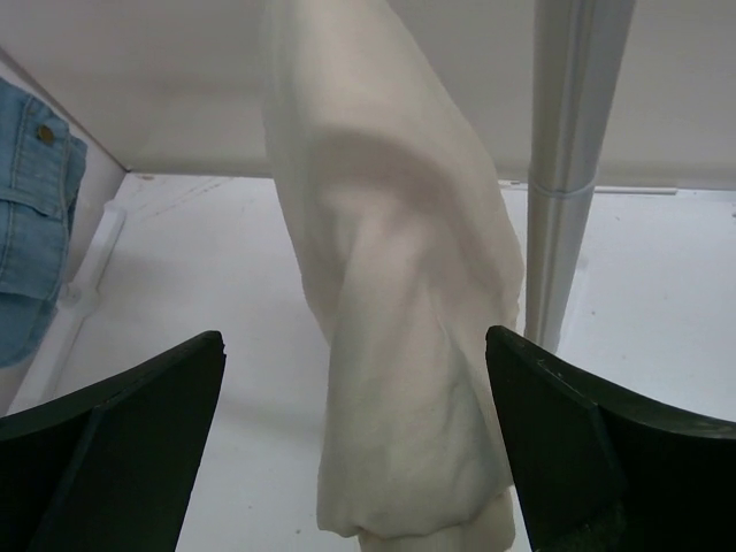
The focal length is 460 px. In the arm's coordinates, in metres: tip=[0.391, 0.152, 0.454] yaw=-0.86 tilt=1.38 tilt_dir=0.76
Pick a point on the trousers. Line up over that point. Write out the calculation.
Trousers: at (403, 323)
Spot straight below the gripper: (354, 338)
Error right in the picture ≈ 0.016 m
Error up in the picture ≈ 0.005 m
Picture right, in the arm's axes = (cos(yaw), sin(yaw)) = (cos(-0.86), sin(-0.86)) = (0.652, -0.758)
Picture up, in the arm's axes = (-sin(yaw), cos(yaw)) = (0.758, 0.652)
Move = error right × picture right + error up × picture up = 0.016 × (0.652, -0.758) + 0.005 × (0.758, 0.652) = (0.014, -0.009) m
Target = tip + move = (0.391, 0.152) + (0.014, -0.009) = (0.405, 0.143) m
Length of the move = √(0.014² + (-0.009)²) = 0.017 m
Lined up already (within 0.02 m)? 0.017 < 0.02, so yes
